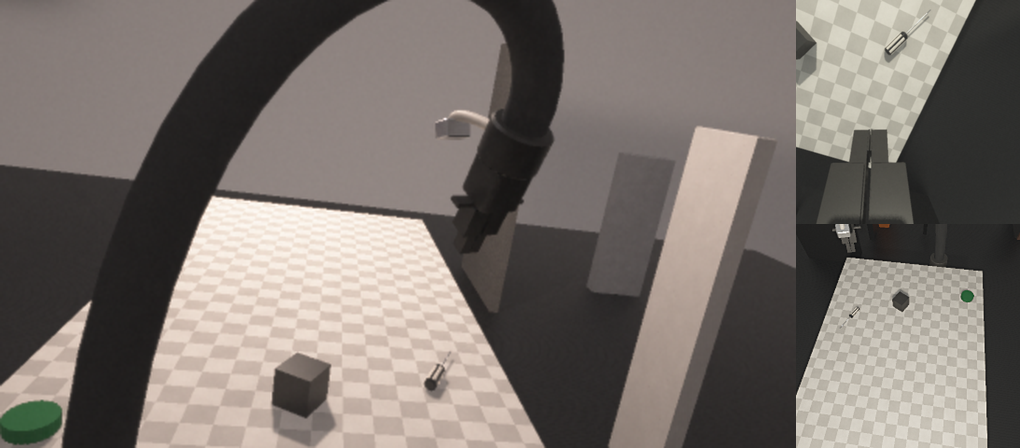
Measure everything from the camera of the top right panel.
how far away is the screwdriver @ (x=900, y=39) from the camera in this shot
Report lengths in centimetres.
Approximately 33.1 cm.
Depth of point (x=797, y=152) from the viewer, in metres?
Depth: 1.167 m.
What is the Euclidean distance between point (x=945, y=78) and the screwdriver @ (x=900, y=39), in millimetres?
Approximately 973 mm.
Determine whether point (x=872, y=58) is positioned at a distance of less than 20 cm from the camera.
No.
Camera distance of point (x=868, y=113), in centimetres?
Its depth is about 39.0 cm.
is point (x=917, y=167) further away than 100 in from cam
No.
